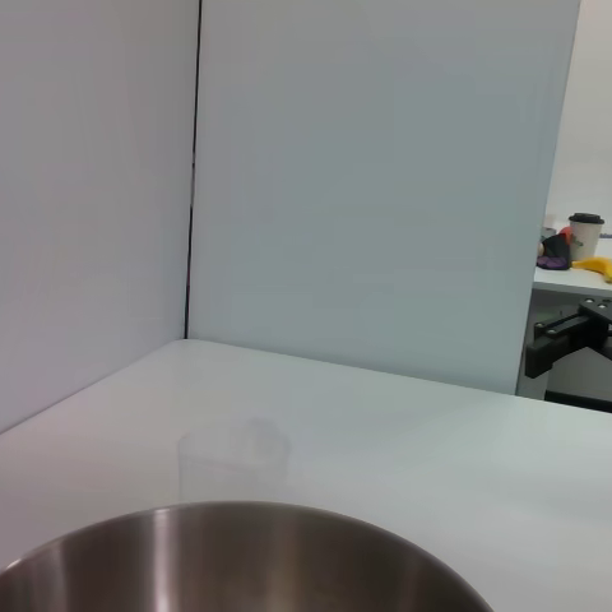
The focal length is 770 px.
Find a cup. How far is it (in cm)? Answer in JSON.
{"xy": [588, 226], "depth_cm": 191.5}
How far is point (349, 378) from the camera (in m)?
0.86
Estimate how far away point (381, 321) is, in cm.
88.8
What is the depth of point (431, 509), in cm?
59.6
